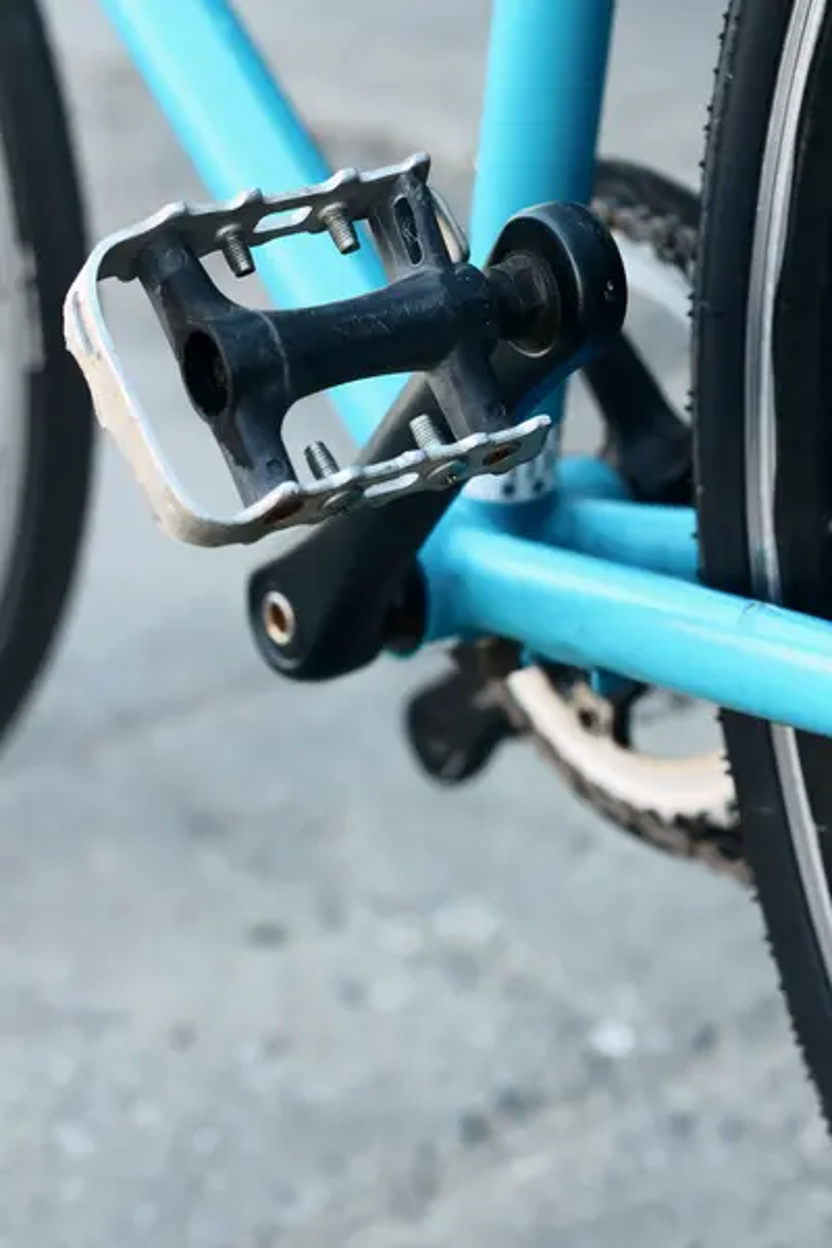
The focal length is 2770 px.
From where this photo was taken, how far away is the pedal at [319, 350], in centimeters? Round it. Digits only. 56
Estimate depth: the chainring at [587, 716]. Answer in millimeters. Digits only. 768
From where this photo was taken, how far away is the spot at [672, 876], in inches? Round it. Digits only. 36
